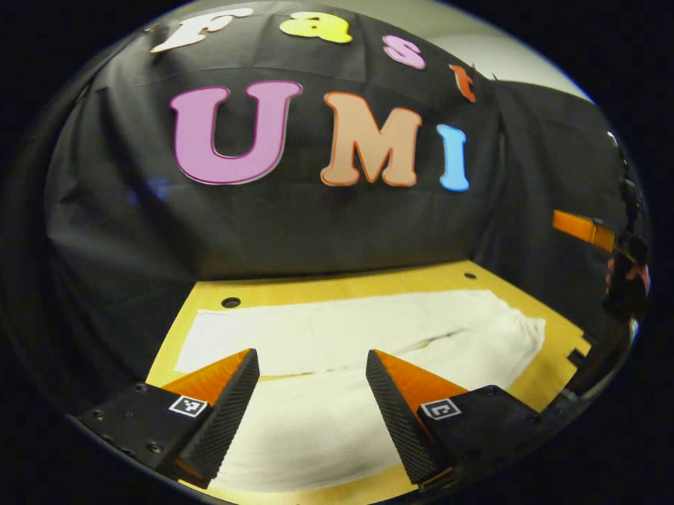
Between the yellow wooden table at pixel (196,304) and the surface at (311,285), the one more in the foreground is the yellow wooden table at pixel (196,304).
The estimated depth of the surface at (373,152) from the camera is 496 millimeters.
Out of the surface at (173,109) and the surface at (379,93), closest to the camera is the surface at (173,109).
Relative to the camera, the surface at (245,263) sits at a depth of 556 millimeters.
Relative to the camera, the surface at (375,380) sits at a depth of 118 millimeters.
